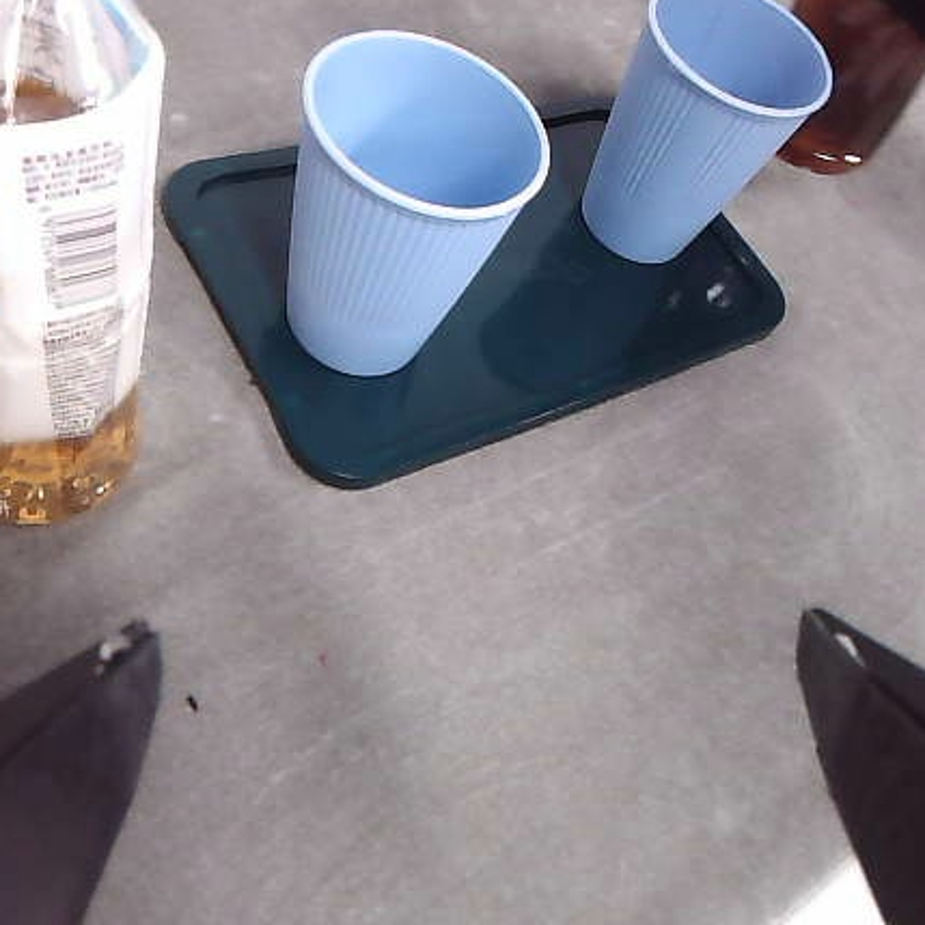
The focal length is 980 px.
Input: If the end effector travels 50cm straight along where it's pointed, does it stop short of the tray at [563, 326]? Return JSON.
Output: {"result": false}
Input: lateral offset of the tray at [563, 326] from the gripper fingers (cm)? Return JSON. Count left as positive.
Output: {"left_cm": -3.5}
